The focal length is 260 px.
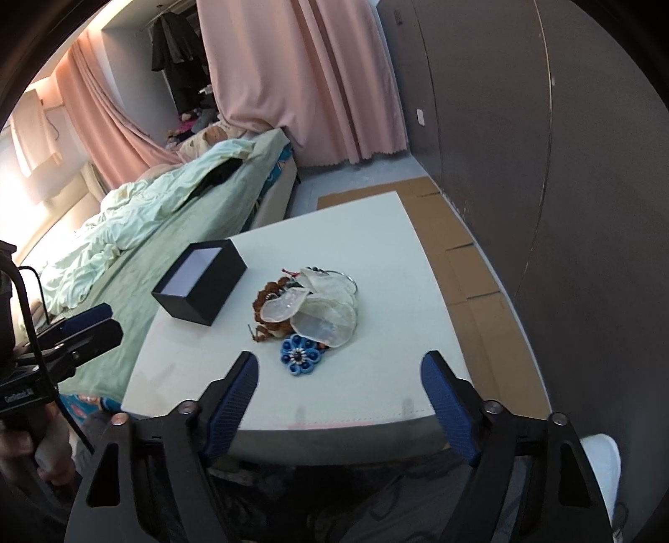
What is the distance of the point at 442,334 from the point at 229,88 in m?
1.77

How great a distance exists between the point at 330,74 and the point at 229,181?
100.0cm

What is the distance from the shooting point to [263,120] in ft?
4.46

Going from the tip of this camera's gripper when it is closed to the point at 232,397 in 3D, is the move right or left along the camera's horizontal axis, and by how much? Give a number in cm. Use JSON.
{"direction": "left", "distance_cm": 3.9}

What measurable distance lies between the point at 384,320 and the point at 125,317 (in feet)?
1.65

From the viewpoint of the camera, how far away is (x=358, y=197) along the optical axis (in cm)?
134.3

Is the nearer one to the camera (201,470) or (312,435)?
(201,470)

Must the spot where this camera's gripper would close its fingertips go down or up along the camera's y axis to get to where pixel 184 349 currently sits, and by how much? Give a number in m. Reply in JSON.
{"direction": "down", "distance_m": 0.046}

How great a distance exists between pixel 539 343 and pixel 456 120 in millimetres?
790

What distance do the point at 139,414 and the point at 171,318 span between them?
0.17 meters

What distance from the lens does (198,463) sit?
0.05 meters

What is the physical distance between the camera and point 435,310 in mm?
232

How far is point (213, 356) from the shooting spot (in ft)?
0.89

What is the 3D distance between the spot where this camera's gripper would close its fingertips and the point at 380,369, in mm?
93

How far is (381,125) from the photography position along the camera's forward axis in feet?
4.61

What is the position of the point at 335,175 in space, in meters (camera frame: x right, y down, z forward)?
(-0.022, -0.769, 1.652)

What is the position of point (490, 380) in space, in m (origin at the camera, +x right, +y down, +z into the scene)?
(0.384, 0.235, 0.539)

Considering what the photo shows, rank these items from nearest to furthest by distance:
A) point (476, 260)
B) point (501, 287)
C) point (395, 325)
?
point (395, 325)
point (501, 287)
point (476, 260)

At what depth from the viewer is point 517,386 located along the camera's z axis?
19.72 inches

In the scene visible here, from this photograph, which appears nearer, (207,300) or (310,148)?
(207,300)

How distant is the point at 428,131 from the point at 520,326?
1.02 m

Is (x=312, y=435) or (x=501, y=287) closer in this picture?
(x=312, y=435)

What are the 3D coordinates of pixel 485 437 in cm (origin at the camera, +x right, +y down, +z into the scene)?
(4.4, 4.4, 5.8)

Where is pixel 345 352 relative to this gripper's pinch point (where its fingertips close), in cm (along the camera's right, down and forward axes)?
(0.6, 2.3, 10.3)

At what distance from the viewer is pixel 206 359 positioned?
0.27m

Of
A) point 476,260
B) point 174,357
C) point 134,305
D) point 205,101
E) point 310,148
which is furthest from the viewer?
point 205,101

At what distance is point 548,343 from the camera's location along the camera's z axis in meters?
0.46
